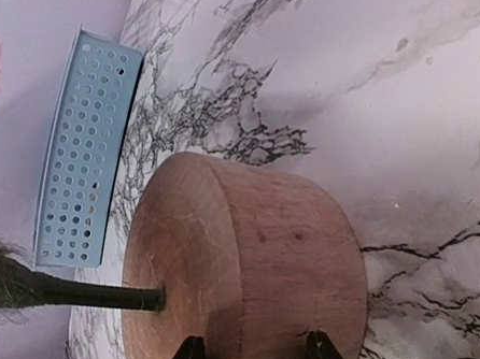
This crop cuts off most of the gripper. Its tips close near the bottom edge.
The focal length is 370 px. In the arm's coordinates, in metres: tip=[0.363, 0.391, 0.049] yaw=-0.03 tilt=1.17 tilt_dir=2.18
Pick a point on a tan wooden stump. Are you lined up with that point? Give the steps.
Tan wooden stump: pixel (251, 248)
Spot straight below the gripper: (256, 352)
Gap right in the picture ~ 0.007 m
Gap up in the picture ~ 0.028 m
Picture right, in the arm's axes = (cos(yaw), sin(yaw)) = (cos(-0.03), sin(-0.03)) = (1.000, -0.030)
Picture up, in the arm's axes = (-sin(yaw), cos(yaw)) = (0.030, 1.000)
Move = gap right * picture right + gap up * picture up = 0.007 * (1.000, -0.030) + 0.028 * (0.030, 1.000) = (0.008, 0.028) m
Target = tip + move = (0.363, 0.391) + (0.008, 0.028) = (0.371, 0.419) m
Distance to move = sqrt(0.008**2 + 0.028**2) = 0.029 m
Lined up (within 0.02 m)? 0.029 >= 0.02, so no
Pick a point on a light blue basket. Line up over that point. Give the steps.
Light blue basket: pixel (95, 102)
Spot straight below the gripper: (256, 352)
Gap right in the picture ~ -0.287 m
Gap up in the picture ~ 0.222 m
Picture right, in the arm's axes = (cos(yaw), sin(yaw)) = (cos(-0.03), sin(-0.03)) = (1.000, -0.030)
Picture up, in the arm's axes = (-sin(yaw), cos(yaw)) = (0.030, 1.000)
Move = gap right * picture right + gap up * picture up = -0.287 * (1.000, -0.030) + 0.222 * (0.030, 1.000) = (-0.280, 0.231) m
Target = tip + move = (0.363, 0.391) + (-0.280, 0.231) = (0.083, 0.622) m
Distance to move = sqrt((-0.280)**2 + 0.231**2) = 0.363 m
Lined up before the move (within 0.02 m)? 0.363 >= 0.02, so no
